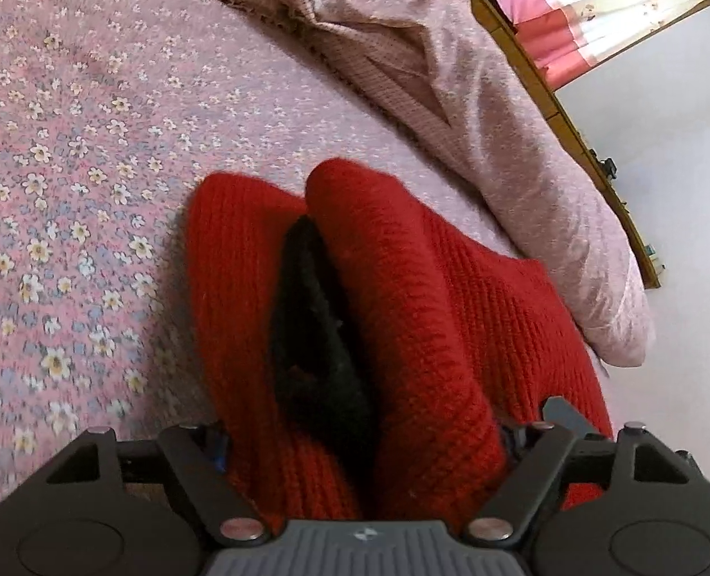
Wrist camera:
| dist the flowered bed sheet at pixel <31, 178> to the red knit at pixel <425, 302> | 17.0 centimetres |
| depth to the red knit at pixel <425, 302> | 12.9 centimetres |
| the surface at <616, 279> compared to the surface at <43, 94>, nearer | The surface at <43, 94> |
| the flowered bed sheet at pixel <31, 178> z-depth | 13.8 centimetres |
